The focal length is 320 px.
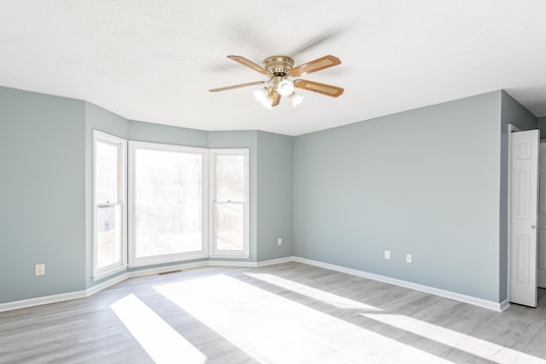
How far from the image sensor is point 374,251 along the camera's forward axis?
4.83 metres

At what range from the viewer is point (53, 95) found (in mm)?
3817

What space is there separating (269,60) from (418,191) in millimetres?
2868

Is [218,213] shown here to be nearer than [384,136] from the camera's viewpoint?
No

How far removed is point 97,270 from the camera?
167 inches

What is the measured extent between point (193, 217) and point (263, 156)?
169 cm

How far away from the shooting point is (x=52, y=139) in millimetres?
3828

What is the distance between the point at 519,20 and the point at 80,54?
337cm

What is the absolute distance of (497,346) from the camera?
2.68 meters

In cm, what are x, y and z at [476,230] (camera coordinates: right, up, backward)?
(243, -58, -375)

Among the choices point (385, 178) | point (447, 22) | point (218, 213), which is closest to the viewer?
point (447, 22)

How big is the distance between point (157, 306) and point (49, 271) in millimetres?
1395

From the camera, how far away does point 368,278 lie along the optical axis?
15.9 ft

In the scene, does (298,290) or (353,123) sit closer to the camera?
(298,290)

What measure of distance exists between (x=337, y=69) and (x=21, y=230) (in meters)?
3.88

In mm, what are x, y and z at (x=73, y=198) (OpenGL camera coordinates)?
(-2491, -213, -3937)

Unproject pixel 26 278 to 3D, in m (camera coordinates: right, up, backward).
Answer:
(-2.84, -1.11, -3.60)

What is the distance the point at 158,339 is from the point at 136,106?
9.70ft

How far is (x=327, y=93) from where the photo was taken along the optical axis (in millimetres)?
2895

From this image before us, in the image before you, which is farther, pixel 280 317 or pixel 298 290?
pixel 298 290

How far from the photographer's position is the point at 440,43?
99.4 inches

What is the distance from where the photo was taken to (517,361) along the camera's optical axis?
243 cm

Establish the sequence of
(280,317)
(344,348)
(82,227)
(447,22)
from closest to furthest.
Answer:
(447,22)
(344,348)
(280,317)
(82,227)
